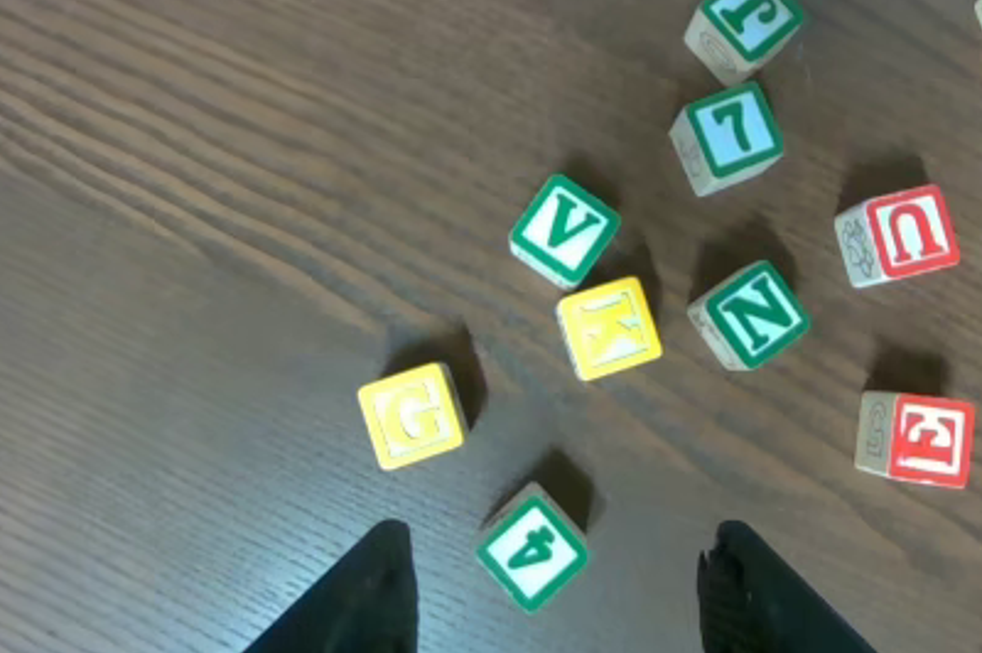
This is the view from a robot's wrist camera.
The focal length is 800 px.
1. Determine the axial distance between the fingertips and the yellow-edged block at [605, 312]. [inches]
About 7.0 inches
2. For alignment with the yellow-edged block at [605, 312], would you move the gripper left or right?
Right
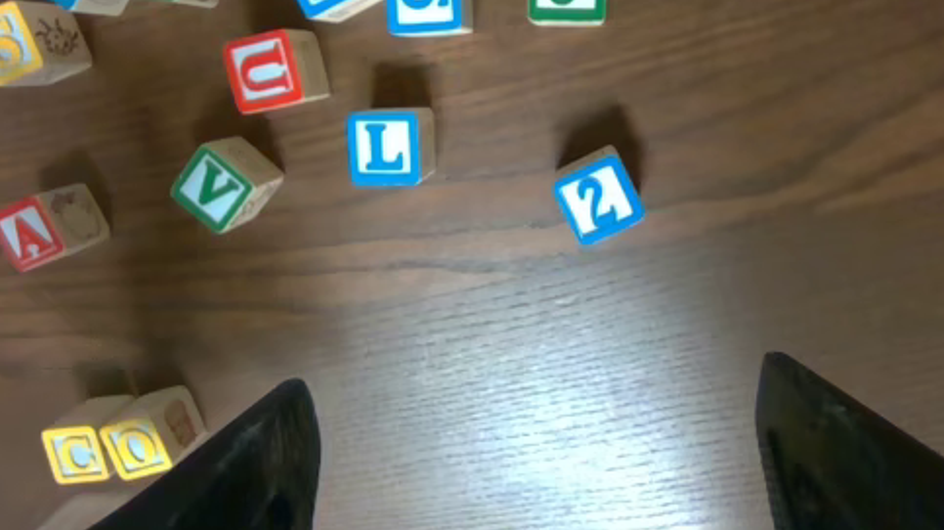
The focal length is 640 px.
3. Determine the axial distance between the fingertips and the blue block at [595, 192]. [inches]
About 6.4 inches
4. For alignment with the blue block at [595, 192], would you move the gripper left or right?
Right
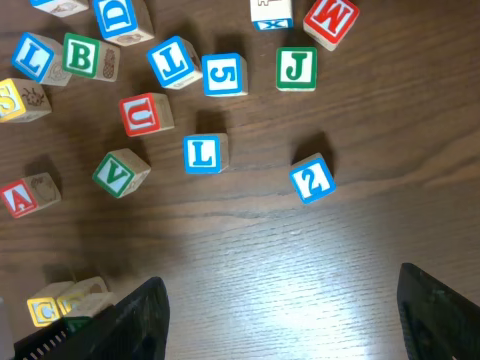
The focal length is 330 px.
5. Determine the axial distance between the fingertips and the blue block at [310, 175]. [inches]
About 6.4 inches
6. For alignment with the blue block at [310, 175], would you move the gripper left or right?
Right
